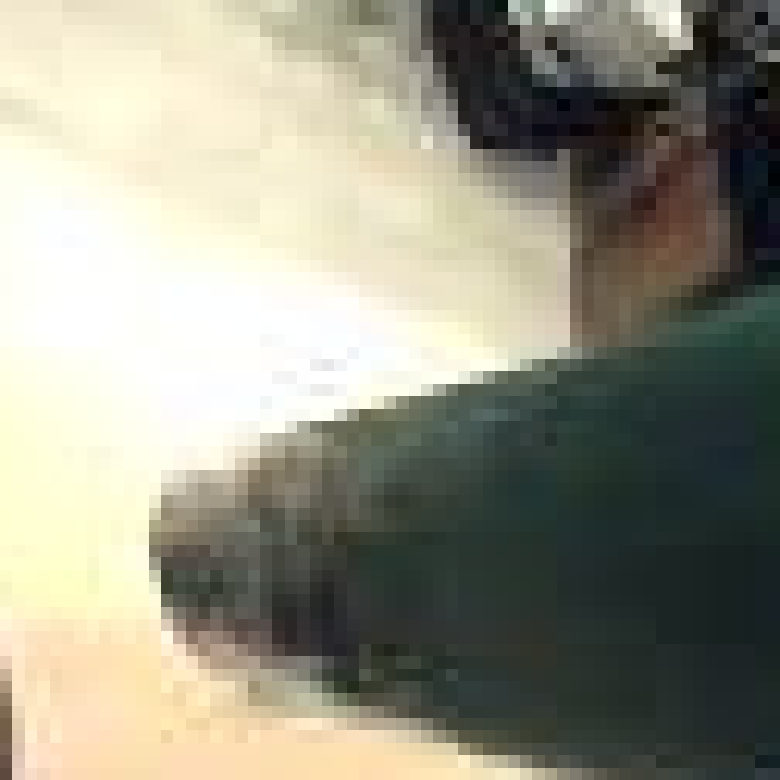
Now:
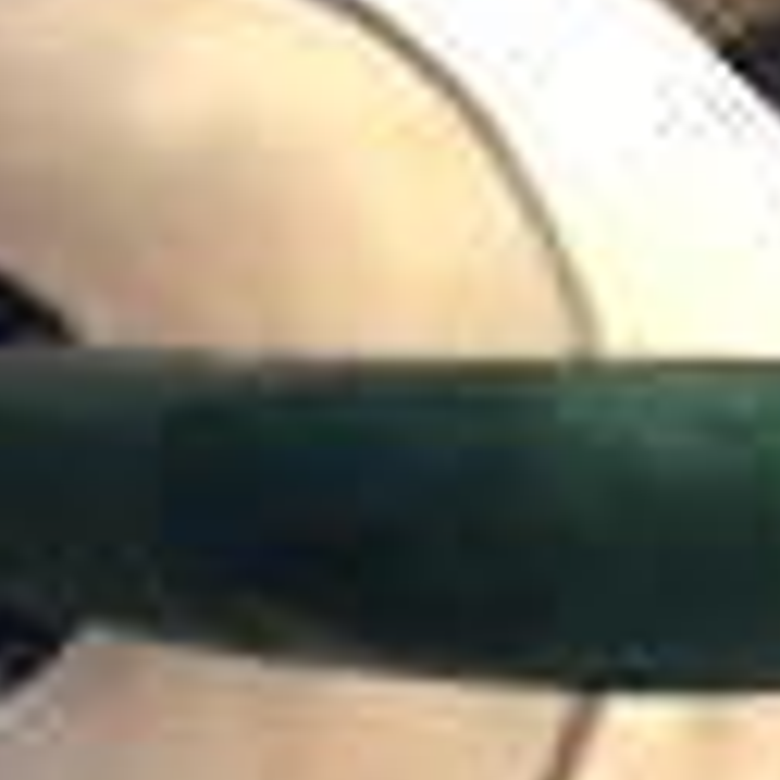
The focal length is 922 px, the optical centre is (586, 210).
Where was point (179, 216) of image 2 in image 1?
out of view
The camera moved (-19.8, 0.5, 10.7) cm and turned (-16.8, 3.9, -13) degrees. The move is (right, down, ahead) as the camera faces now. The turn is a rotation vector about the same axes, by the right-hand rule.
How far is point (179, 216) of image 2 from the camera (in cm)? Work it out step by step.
In image 1: out of view, so can't triangulate
Estimated depth ≈ 13.7 cm
